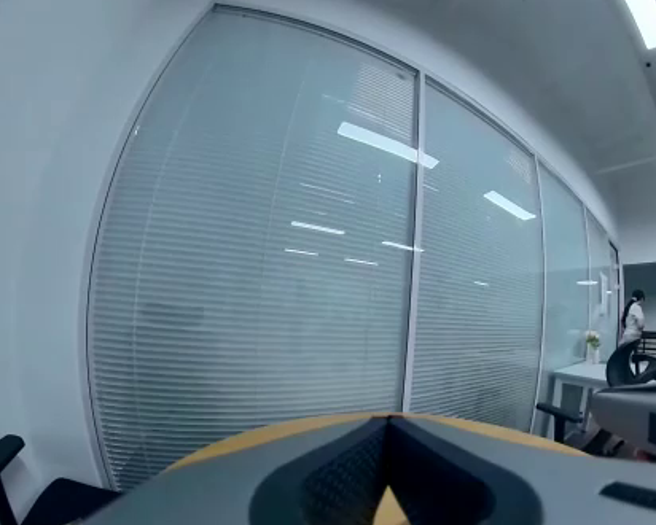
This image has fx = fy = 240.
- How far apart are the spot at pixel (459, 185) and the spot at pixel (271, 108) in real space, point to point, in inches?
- 33.6 in
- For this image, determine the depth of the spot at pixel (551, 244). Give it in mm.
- 1233 mm
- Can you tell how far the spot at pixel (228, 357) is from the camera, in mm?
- 682 mm
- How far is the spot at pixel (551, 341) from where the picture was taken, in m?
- 1.107 m
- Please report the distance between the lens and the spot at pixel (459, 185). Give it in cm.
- 101.6 cm
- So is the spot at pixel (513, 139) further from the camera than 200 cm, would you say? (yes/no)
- no
